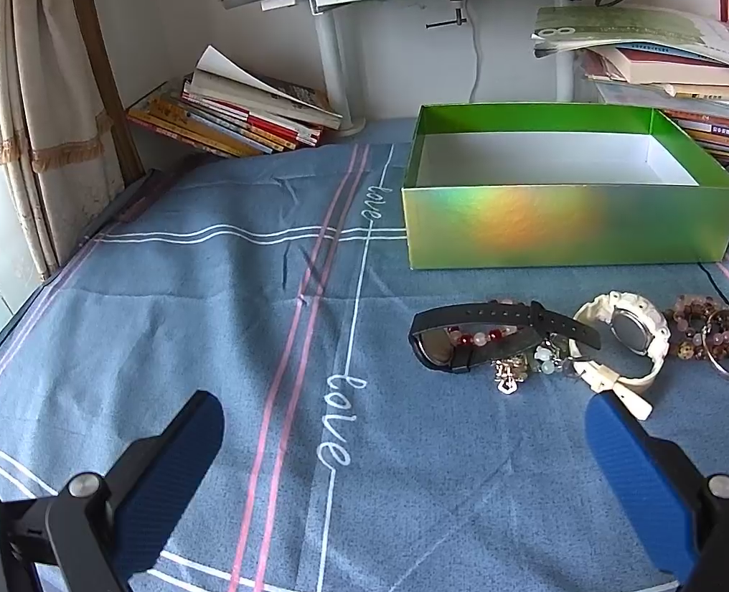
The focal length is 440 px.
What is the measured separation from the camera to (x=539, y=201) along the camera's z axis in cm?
28.7

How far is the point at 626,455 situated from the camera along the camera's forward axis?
0.081m

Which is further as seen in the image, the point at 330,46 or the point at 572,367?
the point at 330,46

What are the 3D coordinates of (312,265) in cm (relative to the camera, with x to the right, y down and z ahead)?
(-4.5, -2.6, 37.6)

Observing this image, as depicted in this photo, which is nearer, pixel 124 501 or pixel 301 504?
pixel 124 501

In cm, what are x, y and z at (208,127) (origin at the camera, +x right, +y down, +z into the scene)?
(-23.1, -24.0, 58.1)

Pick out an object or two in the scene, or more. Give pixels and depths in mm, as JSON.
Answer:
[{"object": "cloth", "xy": [188, 315], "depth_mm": 355}]

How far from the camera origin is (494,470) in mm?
211

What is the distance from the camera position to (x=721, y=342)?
0.730 feet

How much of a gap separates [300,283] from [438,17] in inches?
19.17

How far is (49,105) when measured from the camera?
396 millimetres

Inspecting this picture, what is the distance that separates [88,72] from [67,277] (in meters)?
0.264

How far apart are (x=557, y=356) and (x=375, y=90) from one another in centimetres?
57.5

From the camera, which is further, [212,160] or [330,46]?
[212,160]

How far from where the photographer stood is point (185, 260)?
1.397 feet

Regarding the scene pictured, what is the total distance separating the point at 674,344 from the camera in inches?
9.22

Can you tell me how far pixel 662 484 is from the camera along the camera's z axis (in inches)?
2.54

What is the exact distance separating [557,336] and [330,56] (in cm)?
52.5
